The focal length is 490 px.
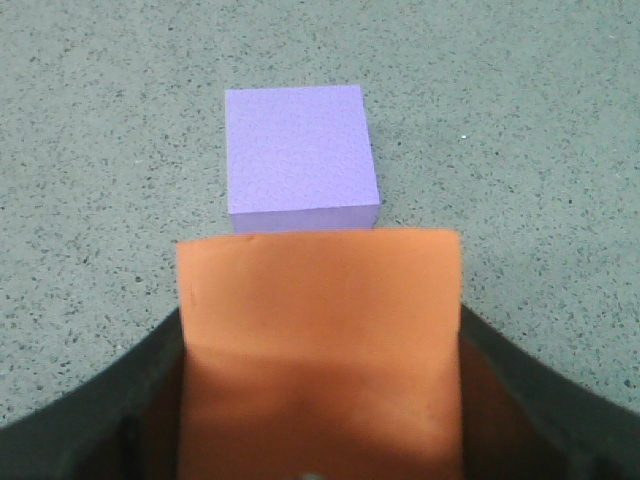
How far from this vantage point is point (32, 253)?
0.240m

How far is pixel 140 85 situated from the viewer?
0.288m

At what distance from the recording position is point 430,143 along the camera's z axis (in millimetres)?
280

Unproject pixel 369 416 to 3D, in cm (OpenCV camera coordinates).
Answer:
(0.9, 3.7, 9.3)

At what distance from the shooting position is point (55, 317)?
0.744 feet

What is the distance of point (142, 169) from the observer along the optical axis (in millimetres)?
263

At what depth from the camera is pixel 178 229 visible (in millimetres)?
249

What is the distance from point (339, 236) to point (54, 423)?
2.16 inches

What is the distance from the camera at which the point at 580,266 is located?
0.251 metres

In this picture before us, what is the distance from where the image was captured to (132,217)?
251 millimetres

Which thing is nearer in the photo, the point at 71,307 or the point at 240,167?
the point at 240,167

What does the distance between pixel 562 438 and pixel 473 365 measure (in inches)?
0.99

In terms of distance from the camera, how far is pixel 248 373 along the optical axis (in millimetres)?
93

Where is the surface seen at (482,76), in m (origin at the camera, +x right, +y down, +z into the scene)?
(0.100, -0.087, 0.304)

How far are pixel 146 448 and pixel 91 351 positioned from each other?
0.541 feet

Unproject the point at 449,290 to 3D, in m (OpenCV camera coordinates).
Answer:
(0.026, 0.014, 0.097)

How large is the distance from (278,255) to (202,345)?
2.2cm

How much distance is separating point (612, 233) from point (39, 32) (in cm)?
34.9

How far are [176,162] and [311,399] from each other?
0.656 feet

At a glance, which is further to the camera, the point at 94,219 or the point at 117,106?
the point at 117,106

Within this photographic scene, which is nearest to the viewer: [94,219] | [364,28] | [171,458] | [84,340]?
[171,458]

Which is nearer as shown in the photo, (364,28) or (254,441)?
(254,441)

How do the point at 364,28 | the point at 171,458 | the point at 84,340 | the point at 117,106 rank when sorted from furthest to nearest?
1. the point at 364,28
2. the point at 117,106
3. the point at 84,340
4. the point at 171,458
